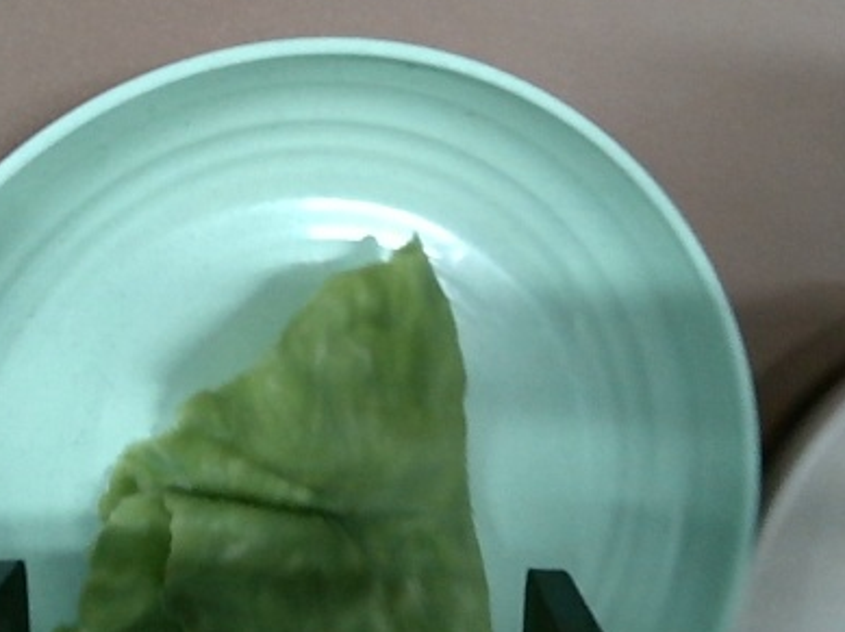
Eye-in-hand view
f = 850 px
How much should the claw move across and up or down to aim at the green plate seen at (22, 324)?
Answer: Move the gripper 5.3 centimeters left and 5.4 centimeters up.
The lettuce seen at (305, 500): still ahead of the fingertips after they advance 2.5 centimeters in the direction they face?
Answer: No
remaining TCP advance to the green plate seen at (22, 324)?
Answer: Approx. 1.4 centimeters.
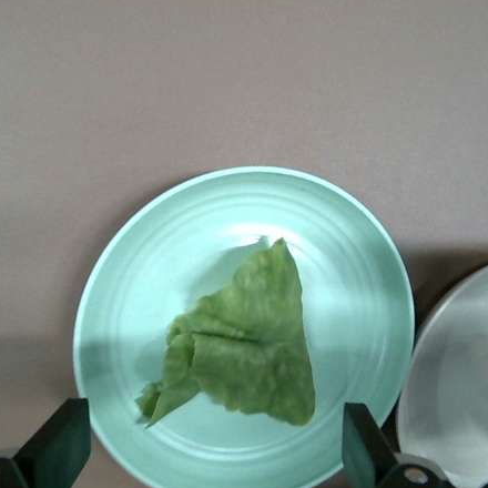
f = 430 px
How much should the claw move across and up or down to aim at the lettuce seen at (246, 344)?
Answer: Move the gripper 1.2 centimeters right and 0.7 centimeters up.
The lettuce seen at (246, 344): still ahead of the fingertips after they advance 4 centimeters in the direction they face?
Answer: Yes
